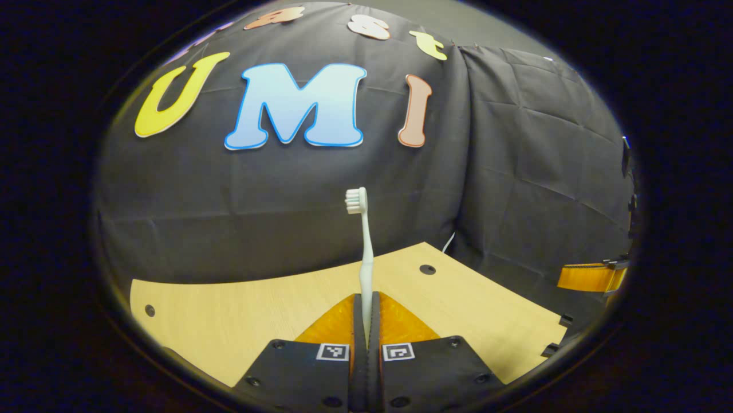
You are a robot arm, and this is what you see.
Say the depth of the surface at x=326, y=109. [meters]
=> 0.425 m
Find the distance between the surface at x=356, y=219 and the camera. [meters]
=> 0.620 m
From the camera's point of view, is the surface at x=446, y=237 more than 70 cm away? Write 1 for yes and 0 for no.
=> 1
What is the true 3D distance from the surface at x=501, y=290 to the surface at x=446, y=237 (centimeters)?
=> 59.0 cm
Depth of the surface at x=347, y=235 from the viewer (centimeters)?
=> 62.8 cm
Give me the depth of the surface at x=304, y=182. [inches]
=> 18.8 in
